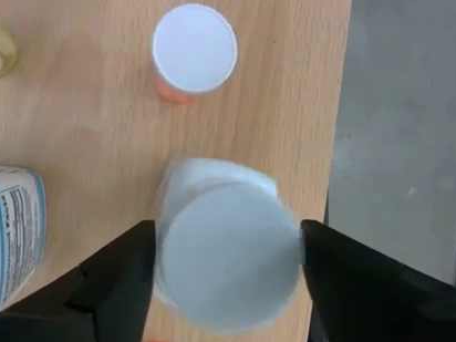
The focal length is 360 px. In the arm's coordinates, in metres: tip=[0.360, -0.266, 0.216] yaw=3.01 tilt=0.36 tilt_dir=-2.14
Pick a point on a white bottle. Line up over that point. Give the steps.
White bottle: pixel (230, 252)
Going straight down, the gripper lands at: (236, 238)
Gap right in the image: about -0.005 m
Gap up in the image: about 0.000 m
Image right, in the arm's axes = (cos(yaw), sin(yaw)) = (cos(3.01), sin(3.01)) = (-0.991, 0.131)
Image up, in the arm's axes = (-sin(yaw), cos(yaw)) = (-0.131, -0.991)
Move = gap right * image right + gap up * image up = -0.005 * (-0.991, 0.131) + 0.000 * (-0.131, -0.991) = (0.005, -0.001) m
Target = tip + move = (0.360, -0.266) + (0.005, -0.001) = (0.365, -0.267) m
Distance to move = sqrt(0.005^2 + (-0.001)^2) = 0.005 m
Lined up to begin with (within 0.02 m)? 0.005 < 0.02, so yes
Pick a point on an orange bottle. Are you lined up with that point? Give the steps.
Orange bottle: pixel (194, 53)
Going straight down, the gripper lands at: (236, 238)
Gap right in the image: about -0.012 m
Gap up in the image: about 0.056 m
Image right, in the arm's axes = (cos(yaw), sin(yaw)) = (cos(3.01), sin(3.01)) = (-0.991, 0.131)
Image up, in the arm's axes = (-sin(yaw), cos(yaw)) = (-0.131, -0.991)
Move = gap right * image right + gap up * image up = -0.012 * (-0.991, 0.131) + 0.056 * (-0.131, -0.991) = (0.005, -0.057) m
Target = tip + move = (0.360, -0.266) + (0.005, -0.057) = (0.365, -0.323) m
Distance to move = sqrt(0.005^2 + (-0.057)^2) = 0.057 m
Lined up (within 0.02 m)? 0.057 >= 0.02, so no
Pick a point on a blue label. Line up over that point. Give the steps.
Blue label: pixel (21, 234)
Going straight down, the gripper lands at: (236, 238)
Gap right in the image: about -0.072 m
Gap up in the image: about -0.003 m
Image right, in the arm's axes = (cos(yaw), sin(yaw)) = (cos(3.01), sin(3.01)) = (-0.991, 0.131)
Image up, in the arm's axes = (-sin(yaw), cos(yaw)) = (-0.131, -0.991)
Move = gap right * image right + gap up * image up = -0.072 * (-0.991, 0.131) + (-0.003) * (-0.131, -0.991) = (0.072, -0.006) m
Target = tip + move = (0.360, -0.266) + (0.072, -0.006) = (0.432, -0.272) m
Distance to move = sqrt(0.072^2 + (-0.006)^2) = 0.072 m
Lined up to begin with (within 0.02 m)? 0.072 >= 0.02, so no
